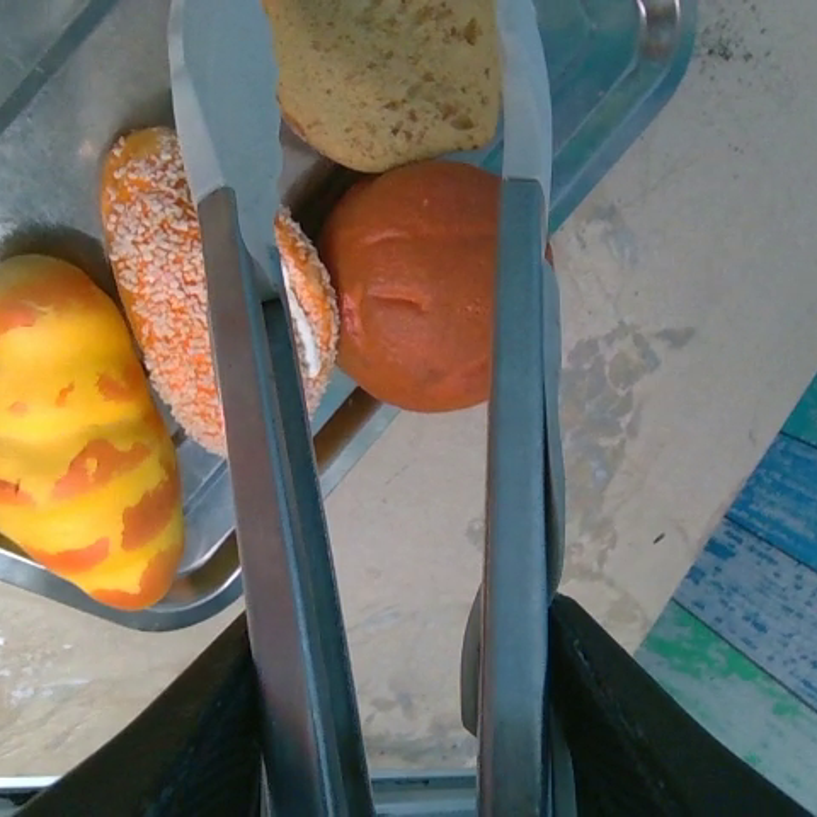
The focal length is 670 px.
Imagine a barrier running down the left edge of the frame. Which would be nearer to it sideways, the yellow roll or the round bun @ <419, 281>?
the yellow roll
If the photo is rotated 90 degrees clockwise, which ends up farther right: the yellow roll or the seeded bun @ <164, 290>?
the seeded bun
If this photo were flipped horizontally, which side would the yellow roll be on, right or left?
right
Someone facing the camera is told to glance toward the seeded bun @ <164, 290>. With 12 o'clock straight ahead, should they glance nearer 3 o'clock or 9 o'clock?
3 o'clock
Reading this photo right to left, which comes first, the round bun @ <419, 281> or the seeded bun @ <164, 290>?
the round bun
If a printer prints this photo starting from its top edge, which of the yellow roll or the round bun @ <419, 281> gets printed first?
the round bun
